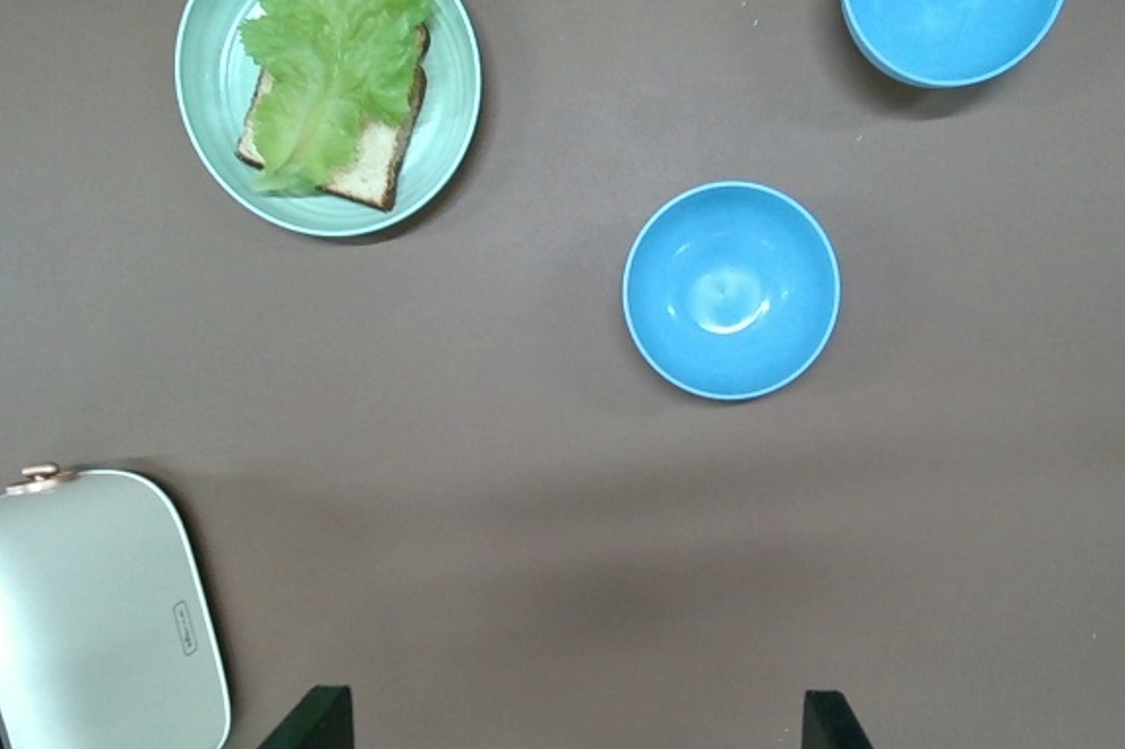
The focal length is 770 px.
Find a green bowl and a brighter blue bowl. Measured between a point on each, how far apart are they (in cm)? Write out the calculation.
Green bowl: at (215, 71), depth ~ 50.3 cm
Brighter blue bowl: at (945, 12), depth ~ 49.0 cm
Difference in the image plane ~ 48.1 cm
Depth difference = 50.3 - 49.0 = 1.3 cm
Total distance = sqrt(difference in the image plane**2 + depth difference**2) = sqrt(48.1**2 + 1.3**2) = 48.1 cm
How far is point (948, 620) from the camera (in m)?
0.551
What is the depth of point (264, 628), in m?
0.567
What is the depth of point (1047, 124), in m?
0.503
